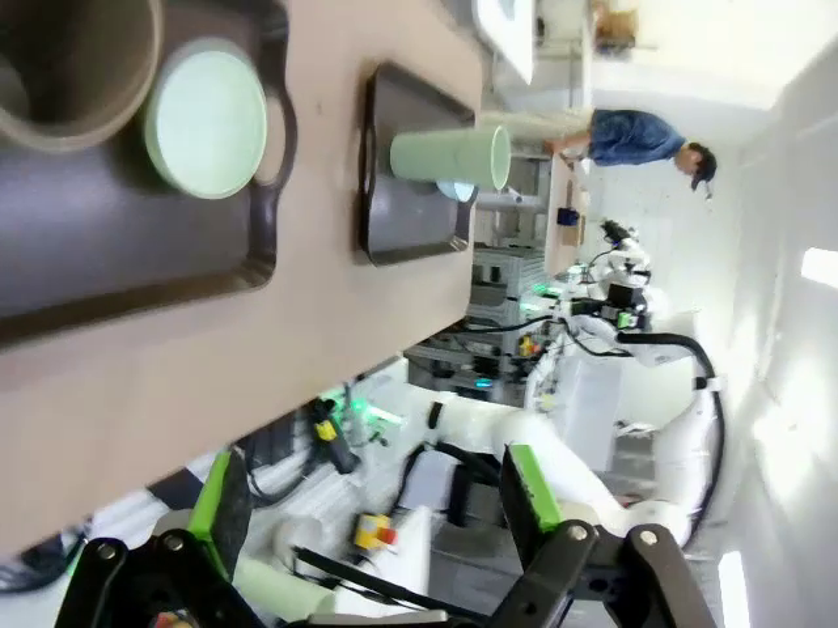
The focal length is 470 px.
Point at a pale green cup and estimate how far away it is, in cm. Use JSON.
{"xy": [452, 156], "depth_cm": 60.9}
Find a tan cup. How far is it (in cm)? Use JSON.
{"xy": [72, 67], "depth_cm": 18.7}
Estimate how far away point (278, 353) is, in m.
0.526
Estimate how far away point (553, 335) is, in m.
2.865
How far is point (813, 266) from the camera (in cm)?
233.1
